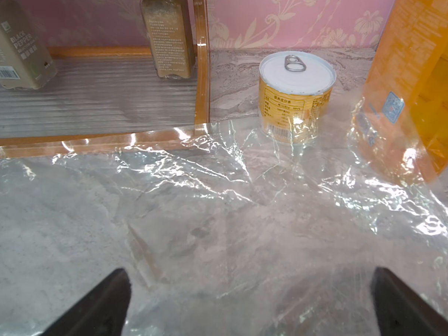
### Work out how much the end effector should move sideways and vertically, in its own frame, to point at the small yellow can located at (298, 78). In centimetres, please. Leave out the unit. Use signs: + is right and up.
(+4.8, +3.2)

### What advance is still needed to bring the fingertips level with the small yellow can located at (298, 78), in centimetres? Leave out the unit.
17.8

